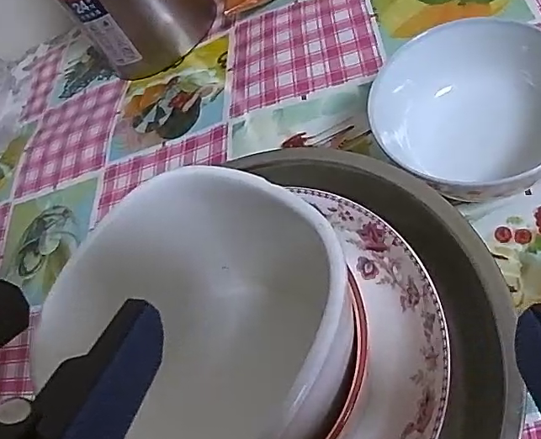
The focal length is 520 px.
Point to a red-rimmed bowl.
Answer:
(357, 378)

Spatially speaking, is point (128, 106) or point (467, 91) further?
point (128, 106)

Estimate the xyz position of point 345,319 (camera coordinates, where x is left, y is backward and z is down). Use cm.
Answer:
(-2.0, -13.9, 2.7)

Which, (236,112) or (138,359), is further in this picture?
(236,112)

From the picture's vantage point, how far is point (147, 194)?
19.3 centimetres

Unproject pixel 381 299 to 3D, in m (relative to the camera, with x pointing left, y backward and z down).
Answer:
(-0.048, -0.224, 0.036)

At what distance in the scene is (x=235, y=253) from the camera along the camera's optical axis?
8.06 inches

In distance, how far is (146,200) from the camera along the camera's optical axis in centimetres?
19.3

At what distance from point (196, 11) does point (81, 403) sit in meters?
0.439

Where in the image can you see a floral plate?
[410, 328]

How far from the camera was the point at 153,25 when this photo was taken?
1.431 feet

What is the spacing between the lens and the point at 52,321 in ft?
0.584

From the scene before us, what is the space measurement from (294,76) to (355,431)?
0.264m

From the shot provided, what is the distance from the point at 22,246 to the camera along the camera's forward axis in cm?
42.6

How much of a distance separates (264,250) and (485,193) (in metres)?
0.107

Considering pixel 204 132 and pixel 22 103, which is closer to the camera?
pixel 204 132

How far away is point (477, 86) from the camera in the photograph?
0.275 metres

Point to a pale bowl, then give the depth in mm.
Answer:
(477, 101), 274 mm

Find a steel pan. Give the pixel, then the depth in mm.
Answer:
(485,328), 176 mm

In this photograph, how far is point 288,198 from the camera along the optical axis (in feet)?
0.523

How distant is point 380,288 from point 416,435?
7.0cm

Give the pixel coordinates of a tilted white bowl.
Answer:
[225,294]
